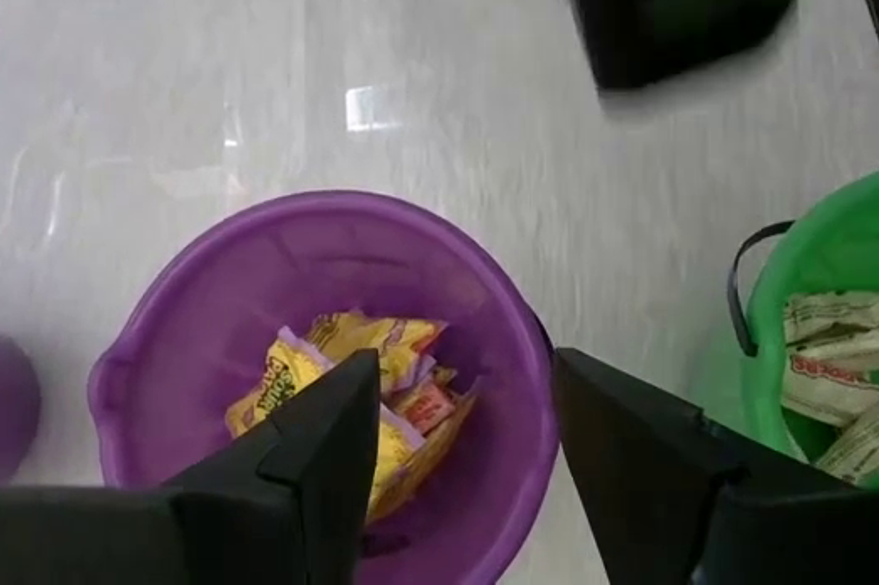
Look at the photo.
end effector approach offset of the green bucket at 866,242 = 0.13 meters
the green bucket at 866,242 left-right relation to gripper = right
tool tip to the wider purple bucket at 316,254 along axis = 0.14 meters
the wider purple bucket at 316,254 L/R of the fingertips = left
